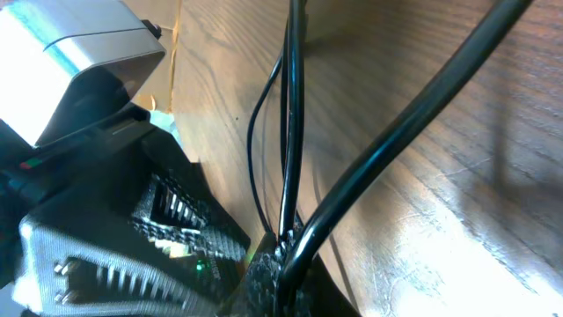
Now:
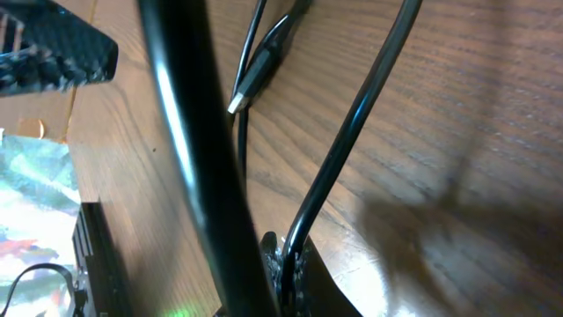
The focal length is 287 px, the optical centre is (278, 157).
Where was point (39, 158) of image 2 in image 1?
hidden
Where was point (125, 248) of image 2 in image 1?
[220, 199]
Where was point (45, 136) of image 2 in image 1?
[156, 108]
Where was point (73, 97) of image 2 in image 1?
[173, 73]
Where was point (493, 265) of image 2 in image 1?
[512, 225]
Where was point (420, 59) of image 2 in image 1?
[460, 28]
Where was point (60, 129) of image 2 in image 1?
[166, 101]
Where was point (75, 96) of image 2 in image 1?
[174, 72]
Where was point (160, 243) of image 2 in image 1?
[245, 196]
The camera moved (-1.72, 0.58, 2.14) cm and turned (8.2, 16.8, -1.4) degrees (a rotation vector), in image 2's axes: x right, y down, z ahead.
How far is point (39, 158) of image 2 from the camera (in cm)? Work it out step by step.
In image 1: hidden, so can't triangulate
Depth ≈ 63.9 cm
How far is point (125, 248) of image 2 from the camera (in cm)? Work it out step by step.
In image 1: (220, 199)
Lens distortion: small
With the camera's turn undone = (220, 199) rotated by (-8.2, -16.8, 1.4) degrees = (118, 247)
Parallax in x = 118 - 125 = -7 px, too small to triangulate
Depth ≈ 29.5 cm
